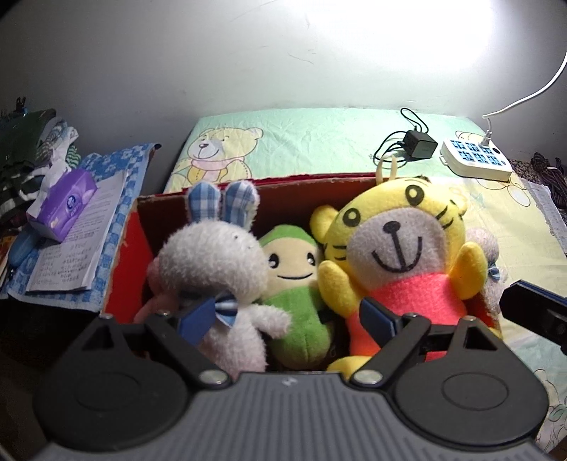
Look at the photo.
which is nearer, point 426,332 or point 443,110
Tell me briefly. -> point 426,332
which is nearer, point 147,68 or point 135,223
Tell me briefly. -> point 135,223
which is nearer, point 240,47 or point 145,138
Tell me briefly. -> point 240,47
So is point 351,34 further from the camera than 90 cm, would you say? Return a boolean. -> false
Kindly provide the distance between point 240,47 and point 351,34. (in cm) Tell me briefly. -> Roughly 24.2 cm.
